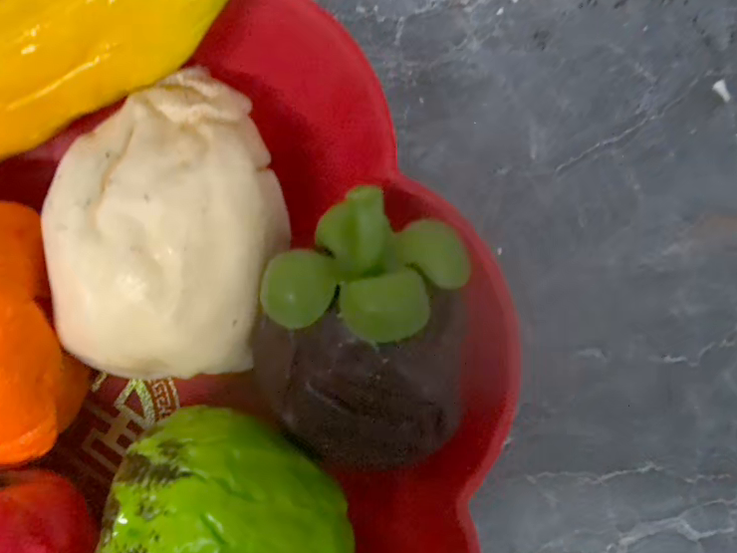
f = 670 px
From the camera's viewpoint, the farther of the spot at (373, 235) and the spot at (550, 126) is the spot at (550, 126).
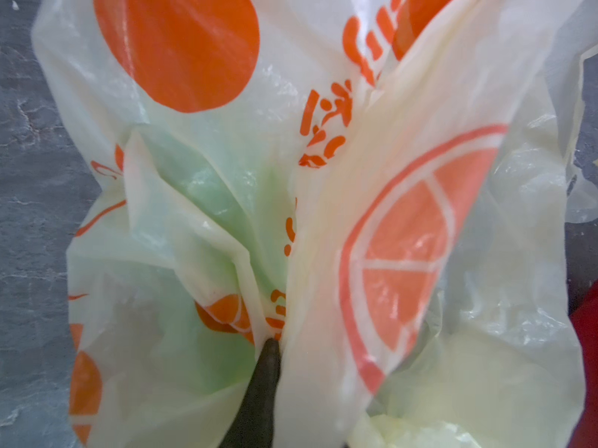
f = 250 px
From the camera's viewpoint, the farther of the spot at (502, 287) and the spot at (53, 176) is the spot at (502, 287).
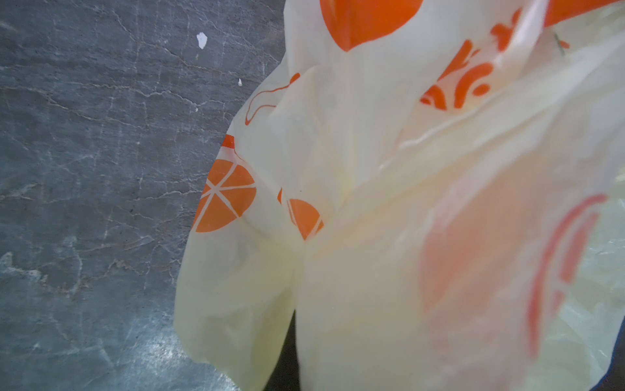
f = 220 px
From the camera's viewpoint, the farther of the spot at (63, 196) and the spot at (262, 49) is the spot at (262, 49).
